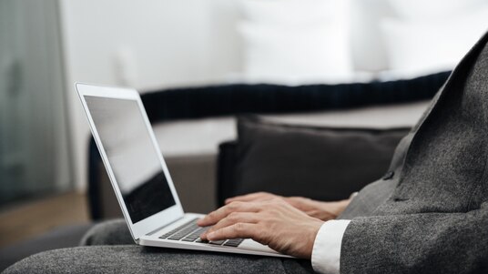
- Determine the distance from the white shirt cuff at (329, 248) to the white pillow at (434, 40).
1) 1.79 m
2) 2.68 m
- 2)
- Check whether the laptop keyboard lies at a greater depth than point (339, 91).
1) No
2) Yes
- 1)
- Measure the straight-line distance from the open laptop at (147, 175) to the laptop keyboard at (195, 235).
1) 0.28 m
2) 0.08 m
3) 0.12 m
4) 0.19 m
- 4)
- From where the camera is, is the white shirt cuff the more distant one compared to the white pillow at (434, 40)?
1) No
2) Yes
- 1)
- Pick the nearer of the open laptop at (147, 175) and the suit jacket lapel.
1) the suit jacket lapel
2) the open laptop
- 1)
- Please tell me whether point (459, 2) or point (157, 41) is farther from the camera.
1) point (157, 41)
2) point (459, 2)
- 1)
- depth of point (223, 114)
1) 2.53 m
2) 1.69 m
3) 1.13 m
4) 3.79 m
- 1)
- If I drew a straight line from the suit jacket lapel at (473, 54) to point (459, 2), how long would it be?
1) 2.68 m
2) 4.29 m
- 1)
